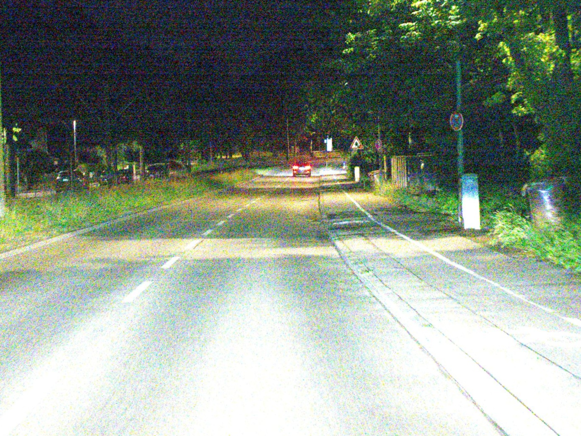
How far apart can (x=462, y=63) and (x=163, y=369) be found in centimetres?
2402

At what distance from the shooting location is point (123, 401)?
373 inches

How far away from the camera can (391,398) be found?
9.69 m

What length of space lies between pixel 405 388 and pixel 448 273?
9.33 m

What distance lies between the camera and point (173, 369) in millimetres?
11012

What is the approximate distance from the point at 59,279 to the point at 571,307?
798 cm

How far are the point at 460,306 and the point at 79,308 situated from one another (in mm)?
4168

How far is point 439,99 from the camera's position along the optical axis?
32.6 metres

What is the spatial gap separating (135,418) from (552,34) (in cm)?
2029

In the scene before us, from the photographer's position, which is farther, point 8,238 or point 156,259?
point 8,238

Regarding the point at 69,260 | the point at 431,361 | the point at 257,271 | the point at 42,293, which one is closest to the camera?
the point at 431,361

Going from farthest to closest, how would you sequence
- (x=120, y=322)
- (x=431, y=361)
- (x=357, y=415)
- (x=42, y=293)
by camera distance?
(x=42, y=293), (x=120, y=322), (x=431, y=361), (x=357, y=415)

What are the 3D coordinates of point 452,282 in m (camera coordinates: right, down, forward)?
(1.96, 0.77, 17.59)

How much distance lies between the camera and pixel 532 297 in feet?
50.8

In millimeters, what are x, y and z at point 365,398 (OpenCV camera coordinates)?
(501, 1198, 9688)

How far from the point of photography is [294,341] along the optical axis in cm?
1276

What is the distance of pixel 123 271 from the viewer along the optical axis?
2162cm

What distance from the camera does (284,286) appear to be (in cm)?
1845

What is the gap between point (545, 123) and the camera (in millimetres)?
33027

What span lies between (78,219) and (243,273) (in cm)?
1600

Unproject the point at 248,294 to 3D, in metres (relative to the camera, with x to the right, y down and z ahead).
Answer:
(-0.51, 0.91, 17.44)

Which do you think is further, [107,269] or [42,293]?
[107,269]
